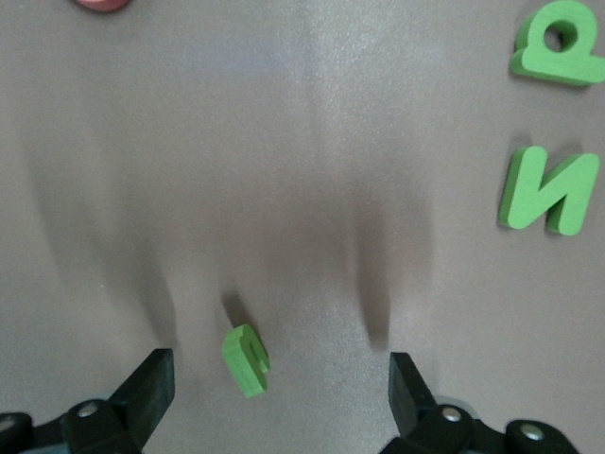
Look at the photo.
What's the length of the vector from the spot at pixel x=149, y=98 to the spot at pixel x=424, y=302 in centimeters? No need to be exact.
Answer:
Approx. 14 cm.
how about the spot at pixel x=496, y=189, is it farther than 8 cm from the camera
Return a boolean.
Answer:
True
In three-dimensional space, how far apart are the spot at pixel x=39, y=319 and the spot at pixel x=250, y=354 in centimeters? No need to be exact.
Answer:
Approx. 9 cm.
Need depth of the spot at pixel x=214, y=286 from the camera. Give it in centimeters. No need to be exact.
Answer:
Approx. 15 cm.
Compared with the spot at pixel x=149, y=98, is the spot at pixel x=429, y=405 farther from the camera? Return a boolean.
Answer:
False
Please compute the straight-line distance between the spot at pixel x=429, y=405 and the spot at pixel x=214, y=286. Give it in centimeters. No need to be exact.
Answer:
Approx. 9 cm.
